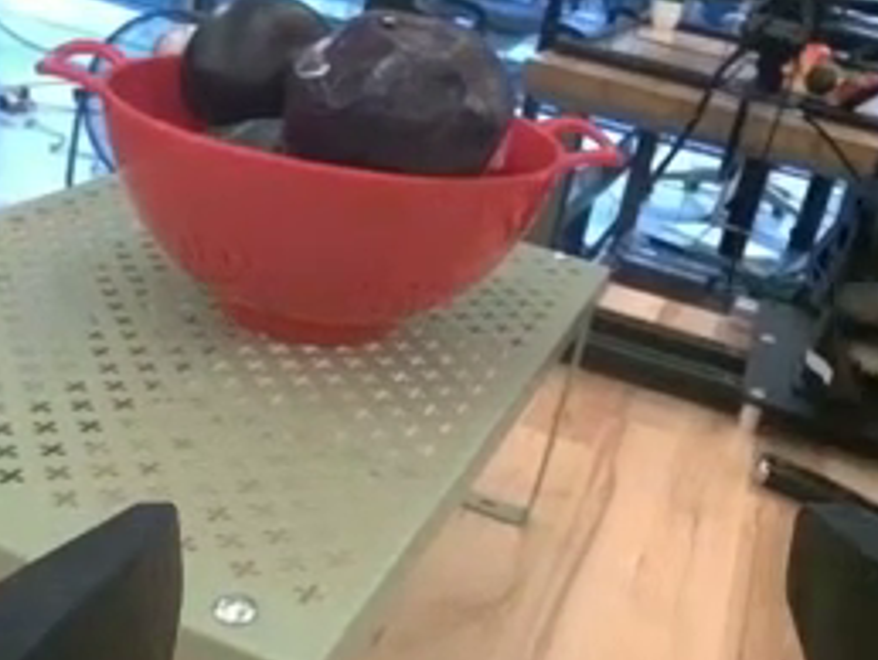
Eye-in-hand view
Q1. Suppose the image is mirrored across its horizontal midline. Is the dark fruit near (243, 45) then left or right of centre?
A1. left

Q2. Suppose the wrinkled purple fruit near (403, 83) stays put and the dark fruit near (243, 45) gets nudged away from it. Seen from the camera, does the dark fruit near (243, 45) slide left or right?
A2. left

